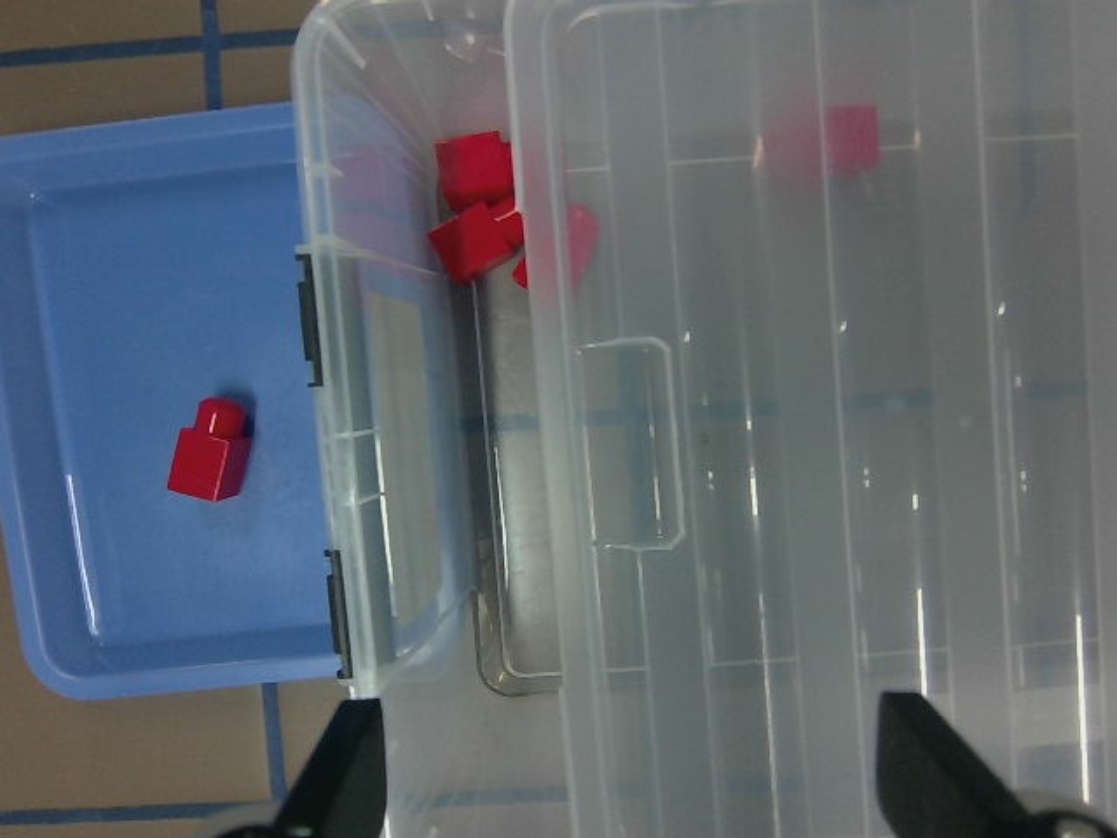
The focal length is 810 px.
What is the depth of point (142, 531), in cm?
50.1
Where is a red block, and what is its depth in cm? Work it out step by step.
Position in the image: (212, 453)
Opposite edges: (200, 499), (225, 400)
Size in pixels = sqrt((225 - 200)^2 + (499 - 400)^2) = 102 px
Real size ≈ 5.9 cm
Distance = focal length * real size / size in pixels = 810 * 5.9 / 102 = 46.9 cm
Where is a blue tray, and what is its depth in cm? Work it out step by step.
Position in the image: (149, 234)
Opposite edges: (130, 124), (176, 690)
Size in pixels = sqrt((176 - 130)^2 + (690 - 124)^2) = 568 px
Real size ≈ 33.5 cm
Distance = focal length * real size / size in pixels = 810 * 33.5 / 568 = 47.8 cm
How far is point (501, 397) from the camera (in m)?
0.49
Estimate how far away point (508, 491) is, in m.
0.49
